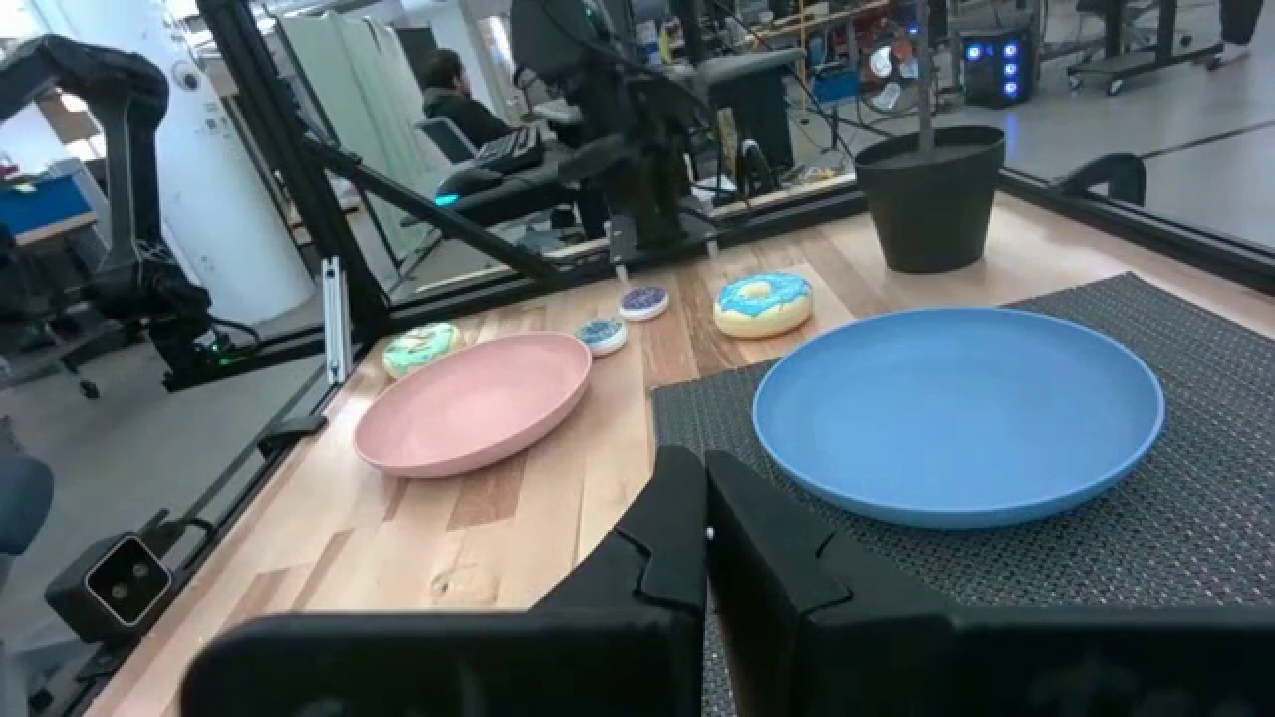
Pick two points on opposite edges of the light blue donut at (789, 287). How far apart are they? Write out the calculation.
Actual span ≈ 7.2 cm
Edges: (722, 307), (802, 276)
Span in the image = √((802 − 722)² + (307 − 276)²) = 86 px
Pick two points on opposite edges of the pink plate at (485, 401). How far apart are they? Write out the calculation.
Actual span ≈ 18.6 cm
Edges: (360, 456), (591, 357)
Span in the image = √((591 − 360)² + (456 − 357)²) = 251 px
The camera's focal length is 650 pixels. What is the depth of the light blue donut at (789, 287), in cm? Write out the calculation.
Distance from the camera = focal length × actual span ÷ span in the image = 650 × 7.2 ÷ 86 = 54.4 cm
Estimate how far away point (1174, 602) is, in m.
0.247
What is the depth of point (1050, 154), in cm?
305.6
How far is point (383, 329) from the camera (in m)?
0.765
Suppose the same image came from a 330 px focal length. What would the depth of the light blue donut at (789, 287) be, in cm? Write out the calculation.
Distance from the camera = focal length × actual span ÷ span in the image = 330 × 7.2 ÷ 86 = 27.6 cm
